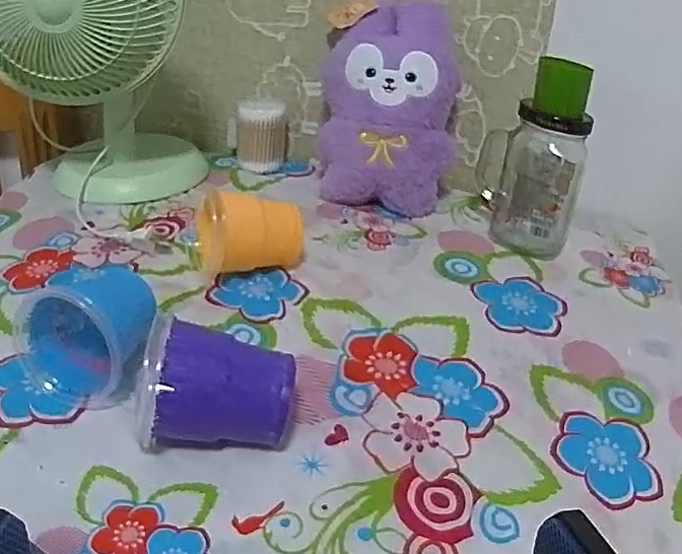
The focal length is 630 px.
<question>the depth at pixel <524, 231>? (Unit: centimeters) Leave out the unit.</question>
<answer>58.0</answer>
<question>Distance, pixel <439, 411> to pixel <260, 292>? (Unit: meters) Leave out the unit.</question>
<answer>0.175</answer>
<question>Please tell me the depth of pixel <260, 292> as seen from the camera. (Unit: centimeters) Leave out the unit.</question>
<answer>48.7</answer>
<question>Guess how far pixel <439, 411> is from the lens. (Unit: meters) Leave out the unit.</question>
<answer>0.391</answer>
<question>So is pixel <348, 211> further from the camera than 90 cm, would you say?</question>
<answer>no</answer>
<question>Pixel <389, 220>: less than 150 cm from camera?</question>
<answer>yes</answer>
